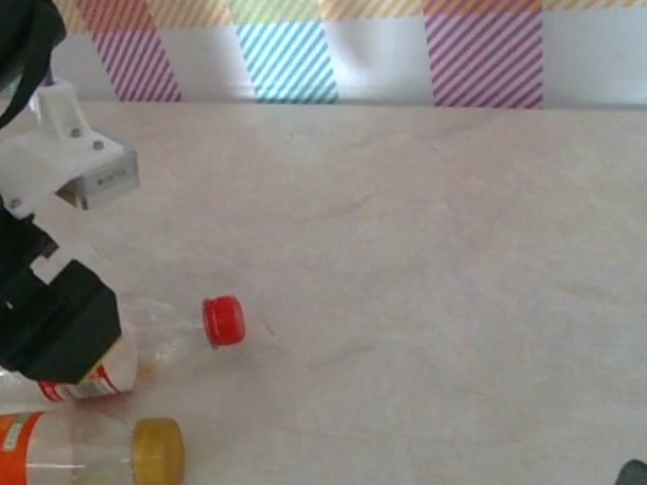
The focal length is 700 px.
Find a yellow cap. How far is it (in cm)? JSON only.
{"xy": [157, 454], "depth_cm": 36.3}
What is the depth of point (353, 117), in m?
0.605
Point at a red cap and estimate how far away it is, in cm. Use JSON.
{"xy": [223, 321], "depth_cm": 40.3}
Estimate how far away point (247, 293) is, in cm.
48.6
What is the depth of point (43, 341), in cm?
34.2
